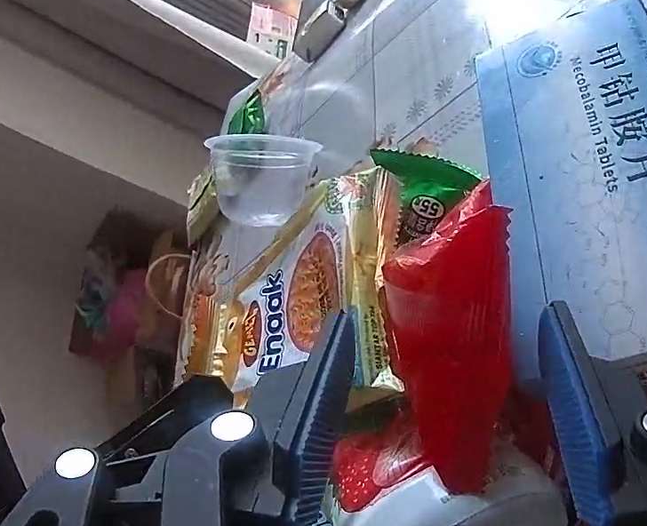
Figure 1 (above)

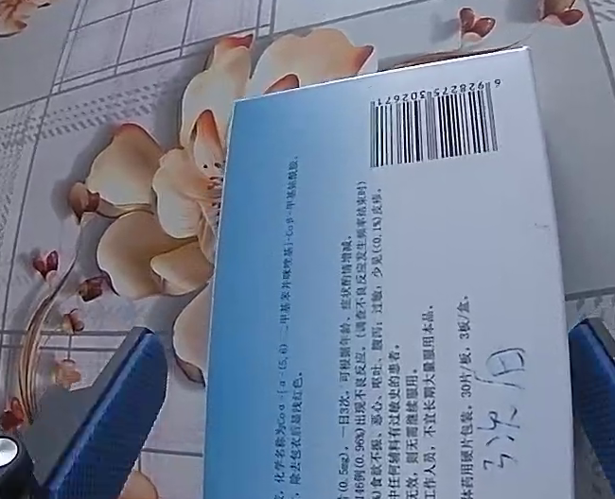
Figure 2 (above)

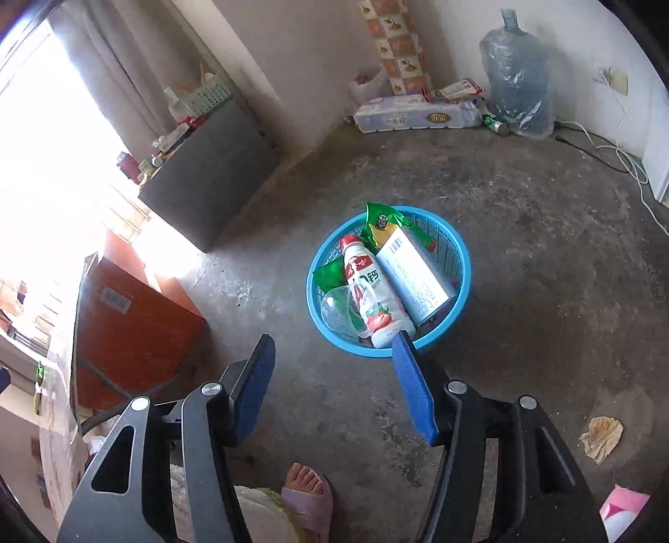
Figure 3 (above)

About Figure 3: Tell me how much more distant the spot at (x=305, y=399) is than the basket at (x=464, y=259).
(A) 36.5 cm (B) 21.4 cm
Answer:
B
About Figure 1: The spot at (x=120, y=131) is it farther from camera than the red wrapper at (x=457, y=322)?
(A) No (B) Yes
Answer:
B
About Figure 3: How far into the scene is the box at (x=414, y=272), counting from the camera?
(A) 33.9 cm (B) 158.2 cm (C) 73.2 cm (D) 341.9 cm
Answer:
A
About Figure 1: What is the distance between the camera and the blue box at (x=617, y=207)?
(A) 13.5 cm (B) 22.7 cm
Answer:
A
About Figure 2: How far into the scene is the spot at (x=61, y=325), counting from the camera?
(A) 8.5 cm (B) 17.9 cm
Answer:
B
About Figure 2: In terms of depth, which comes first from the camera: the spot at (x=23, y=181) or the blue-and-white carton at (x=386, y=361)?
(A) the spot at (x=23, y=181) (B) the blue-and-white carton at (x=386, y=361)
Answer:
B
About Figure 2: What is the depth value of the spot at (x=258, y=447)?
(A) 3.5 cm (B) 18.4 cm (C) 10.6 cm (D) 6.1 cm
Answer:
C
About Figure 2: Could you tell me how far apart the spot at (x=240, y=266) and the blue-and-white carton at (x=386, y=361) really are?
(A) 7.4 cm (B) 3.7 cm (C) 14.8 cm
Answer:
B
